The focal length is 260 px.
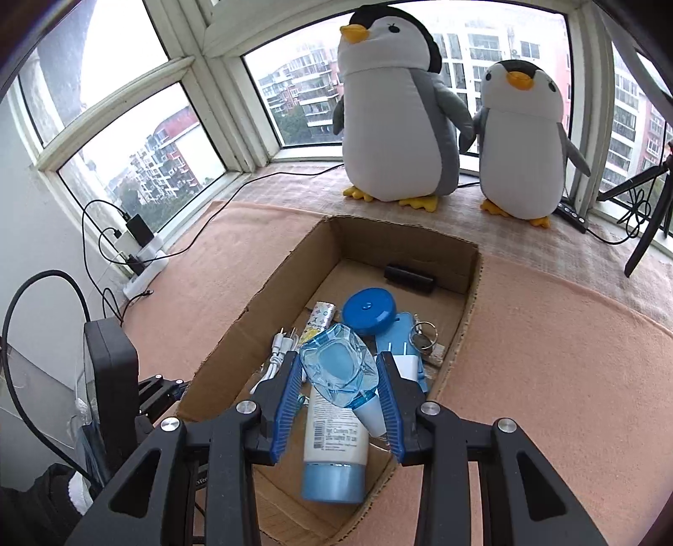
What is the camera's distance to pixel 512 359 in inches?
7.45

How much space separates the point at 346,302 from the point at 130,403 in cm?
20.5

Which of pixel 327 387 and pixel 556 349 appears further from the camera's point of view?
pixel 556 349

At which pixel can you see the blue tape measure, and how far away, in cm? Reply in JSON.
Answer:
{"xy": [369, 311], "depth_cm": 23.1}

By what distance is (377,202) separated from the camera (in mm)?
377

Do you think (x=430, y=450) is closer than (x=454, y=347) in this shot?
Yes

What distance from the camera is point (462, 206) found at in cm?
32.7

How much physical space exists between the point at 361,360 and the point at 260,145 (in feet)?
2.100

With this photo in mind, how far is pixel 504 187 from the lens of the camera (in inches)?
10.16

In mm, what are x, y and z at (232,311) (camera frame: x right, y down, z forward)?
(-136, 26, 317)

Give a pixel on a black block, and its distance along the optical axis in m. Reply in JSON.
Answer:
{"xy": [409, 278], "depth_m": 0.250}

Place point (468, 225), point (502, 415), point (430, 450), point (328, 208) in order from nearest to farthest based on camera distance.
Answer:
point (430, 450), point (502, 415), point (468, 225), point (328, 208)

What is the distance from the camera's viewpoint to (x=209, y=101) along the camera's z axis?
0.441m

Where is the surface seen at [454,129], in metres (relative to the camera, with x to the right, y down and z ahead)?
(0.158, -0.219, 0.276)

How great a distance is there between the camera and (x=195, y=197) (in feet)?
1.855

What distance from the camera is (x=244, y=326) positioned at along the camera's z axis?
8.85 inches

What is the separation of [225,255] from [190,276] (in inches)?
3.03

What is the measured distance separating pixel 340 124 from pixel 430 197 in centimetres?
18.0

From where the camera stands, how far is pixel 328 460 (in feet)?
0.489
